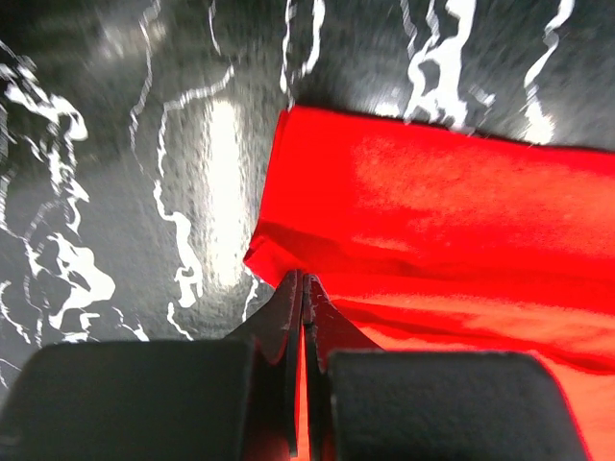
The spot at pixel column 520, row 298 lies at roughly 17.8 centimetres from the camera.
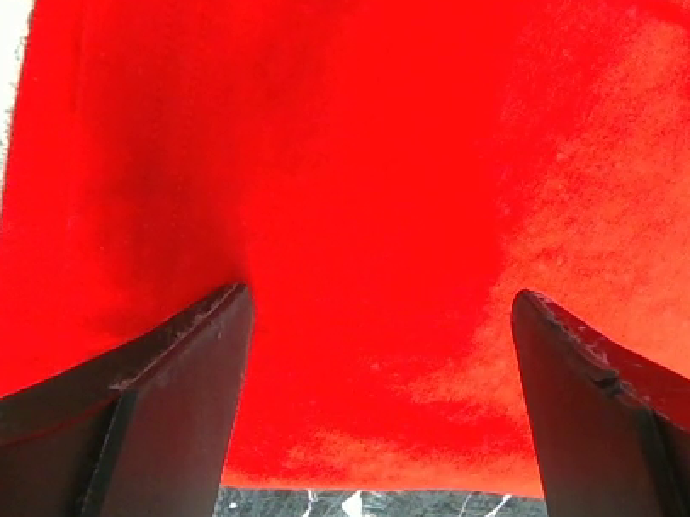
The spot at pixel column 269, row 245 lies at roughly 14.9 centimetres from the camera.
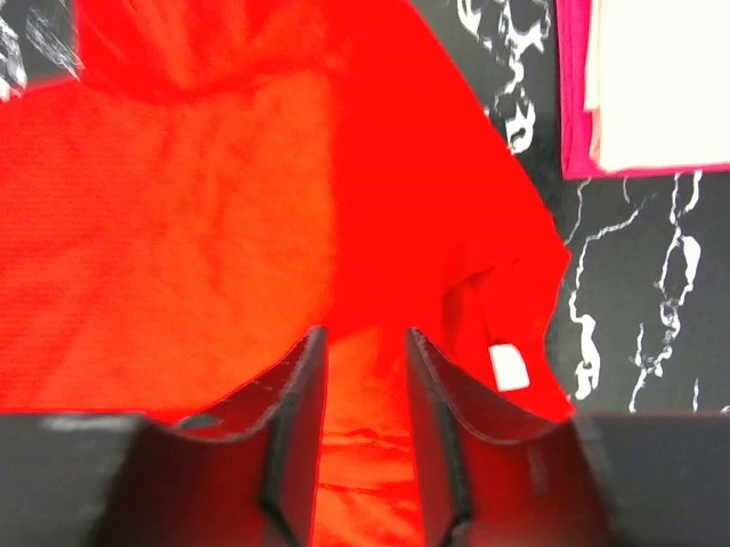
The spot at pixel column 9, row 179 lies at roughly 29.9 centimetres from the camera.
